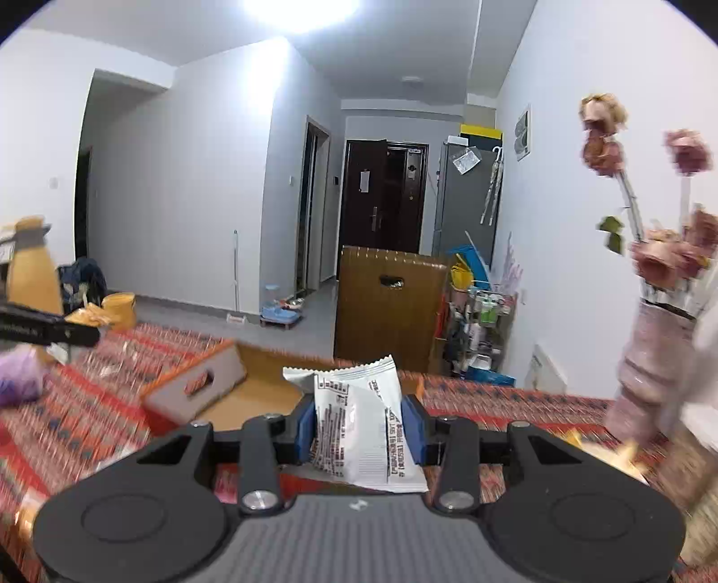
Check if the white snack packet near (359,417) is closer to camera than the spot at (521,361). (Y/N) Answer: Y
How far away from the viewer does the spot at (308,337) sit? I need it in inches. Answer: Estimated at 109.9in.
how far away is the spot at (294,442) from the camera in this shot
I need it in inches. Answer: Roughly 3.6in from the viewpoint.
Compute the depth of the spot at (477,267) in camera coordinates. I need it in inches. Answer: That's 95.6in.
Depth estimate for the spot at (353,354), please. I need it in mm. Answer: The depth is 1261mm.
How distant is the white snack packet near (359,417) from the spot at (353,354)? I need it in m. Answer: approx 1.132m
